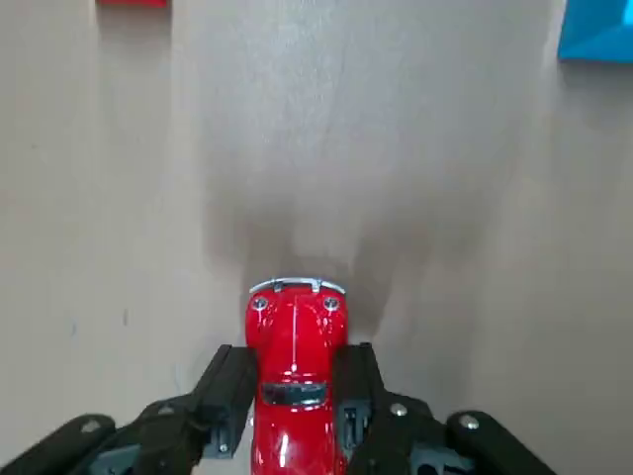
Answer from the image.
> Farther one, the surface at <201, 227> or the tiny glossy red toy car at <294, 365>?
The surface at <201, 227>
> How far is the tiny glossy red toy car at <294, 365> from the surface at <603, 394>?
6.2 inches
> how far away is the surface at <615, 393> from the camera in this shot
7.3 inches
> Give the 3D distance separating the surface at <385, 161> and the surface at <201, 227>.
3.5 inches
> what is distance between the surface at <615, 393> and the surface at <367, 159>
6.6 inches
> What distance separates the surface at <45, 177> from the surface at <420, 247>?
6.9 inches
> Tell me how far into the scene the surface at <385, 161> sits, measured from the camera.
6.7 inches
